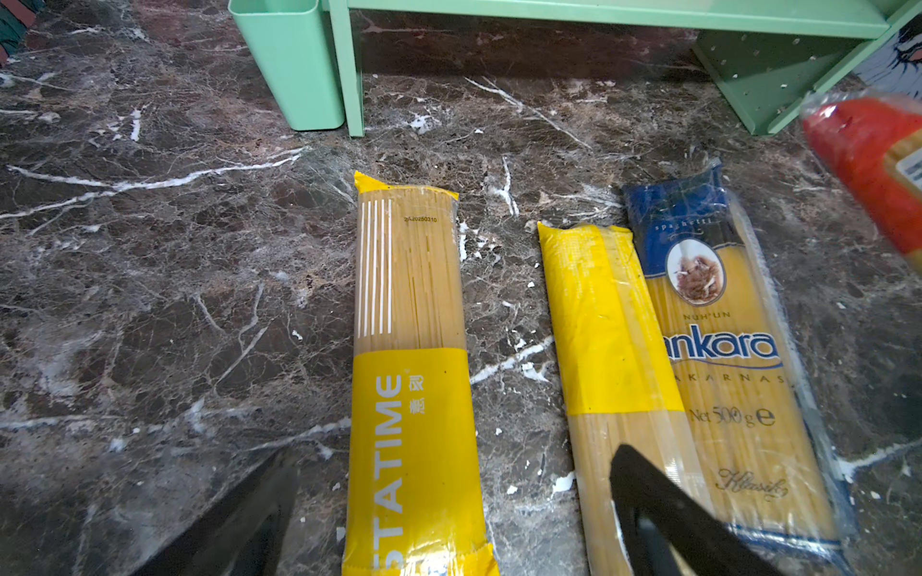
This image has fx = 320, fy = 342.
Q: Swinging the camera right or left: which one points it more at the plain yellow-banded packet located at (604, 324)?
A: right
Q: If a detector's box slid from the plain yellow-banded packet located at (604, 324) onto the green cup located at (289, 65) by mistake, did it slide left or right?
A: left
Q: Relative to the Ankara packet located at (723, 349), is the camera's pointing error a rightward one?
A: no
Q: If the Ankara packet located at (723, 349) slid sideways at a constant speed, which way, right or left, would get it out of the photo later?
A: left
